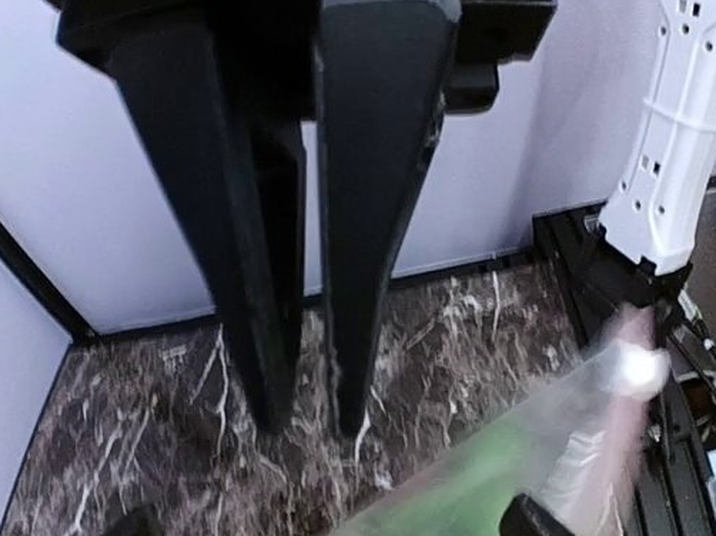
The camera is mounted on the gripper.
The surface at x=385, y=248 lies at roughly 0.072 metres from the camera.
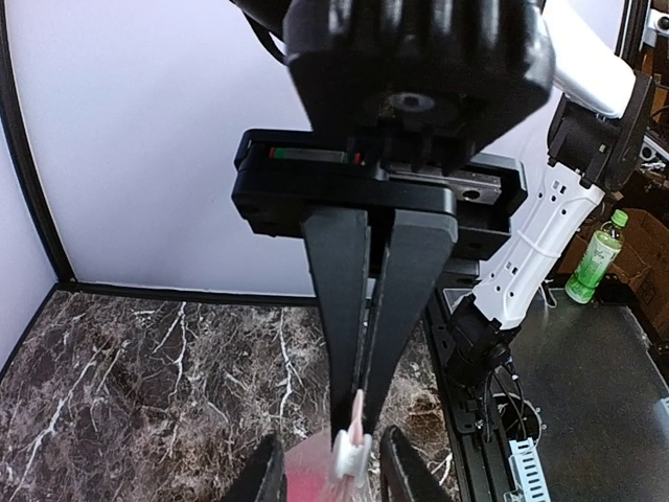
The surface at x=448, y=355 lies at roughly 0.517 metres from the camera.
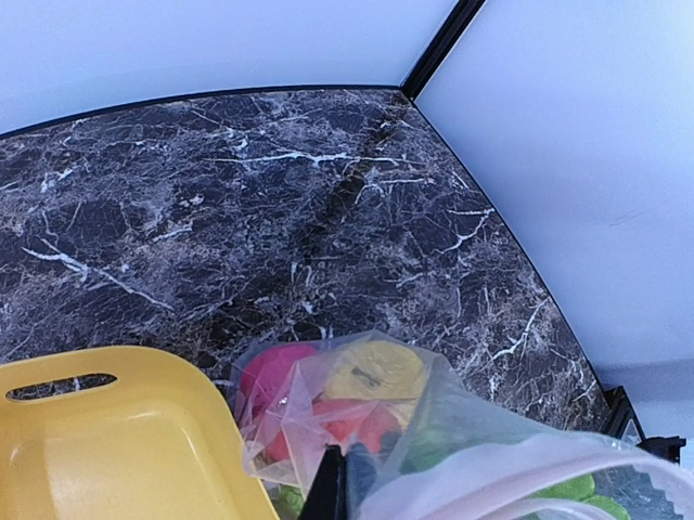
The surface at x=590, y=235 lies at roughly 0.526 metres from the camera.
